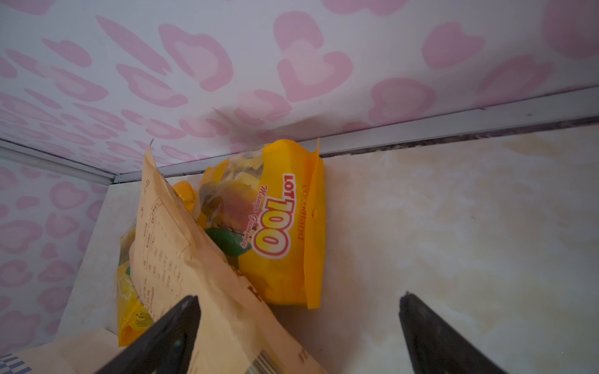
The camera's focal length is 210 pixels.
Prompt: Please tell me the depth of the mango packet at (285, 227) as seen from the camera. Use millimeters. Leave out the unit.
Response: 165

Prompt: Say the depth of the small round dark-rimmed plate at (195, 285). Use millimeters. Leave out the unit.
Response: not visible

